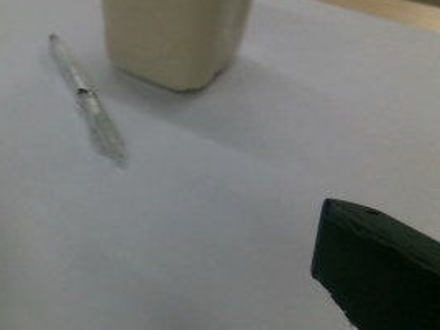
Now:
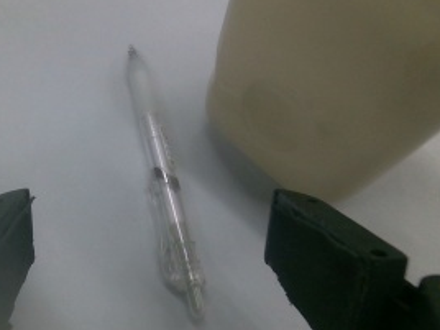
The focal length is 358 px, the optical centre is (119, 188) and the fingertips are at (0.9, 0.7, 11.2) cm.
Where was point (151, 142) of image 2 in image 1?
[73, 78]
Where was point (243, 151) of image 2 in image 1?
[138, 73]
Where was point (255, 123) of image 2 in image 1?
[135, 44]
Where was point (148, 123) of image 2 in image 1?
[69, 69]
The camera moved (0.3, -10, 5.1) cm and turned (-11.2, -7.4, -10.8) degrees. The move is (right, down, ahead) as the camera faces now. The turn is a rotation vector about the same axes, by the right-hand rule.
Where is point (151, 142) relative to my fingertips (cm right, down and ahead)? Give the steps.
Match in image 1: (73, 78)
Lens distortion: small
Without the rotation = (73, 78) rotated by (11.2, 7.4, 10.8) degrees = (147, -7)
Parallax in y = -7 − 142 = -149 px
Pixels from centre = -7 − 188 = -195 px
Depth = (focal length × move down − pixels from centre × move ahead) / parallax = (358 × (-10) − (-195) × 5.1) / (-149) = (-3580 − (-994.5)) / (-149) = -2585.5 / (-149) = 17.4 cm
Right of the camera = (x − centre x) × depth / focal length = (151 − 119) × 17.4 / 358 = 1.6 cm
Down from the camera = (y − centre y) × depth / focal length = (142 − 188) × 17.4 / 358 = -2.2 cm
From the fingertips = (right, down, depth) − fingertips = (1.6, -2.2, 17.4) − (0.9, 0.7, 11.2) = (0.7, -2.9, 6.2) cm
Would the fingertips close on that exact spot? no
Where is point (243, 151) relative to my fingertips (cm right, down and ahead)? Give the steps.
Match in image 1: (138, 73)
Lens distortion: small
Without the rotation = (138, 73) rotated by (11.2, 7.4, 10.8) degrees = (219, -2)
Parallax in y = -2 − 151 = -153 px
Pixels from centre = -2 − 188 = -190 px
Depth = (focal length × move down − pixels from centre × move ahead) / parallax = (358 × (-10) − (-190) × 5.1) / (-153) = (-3580 − (-969)) / (-153) = -2611 / (-153) = 17.1 cm
Right of the camera = (x − centre x) × depth / focal length = (243 − 119) × 17.1 / 358 = 5.9 cm
Down from the camera = (y − centre y) × depth / focal length = (151 − 188) × 17.1 / 358 = -1.8 cm
From the fingertips = (right, down, depth) − fingertips = (5.9, -1.8, 17.1) − (0.9, 0.7, 11.2) = (5.0, -2.5, 5.9) cm
Would the fingertips close on that exact spot? no
